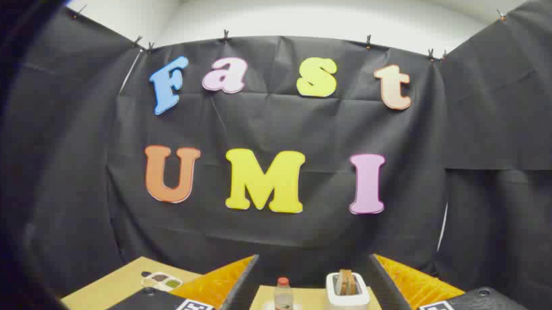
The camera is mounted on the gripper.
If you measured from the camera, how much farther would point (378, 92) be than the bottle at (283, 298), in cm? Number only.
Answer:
46.1
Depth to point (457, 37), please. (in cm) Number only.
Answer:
91.6
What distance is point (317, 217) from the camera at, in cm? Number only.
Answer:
92.4
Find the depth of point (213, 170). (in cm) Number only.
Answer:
101.5
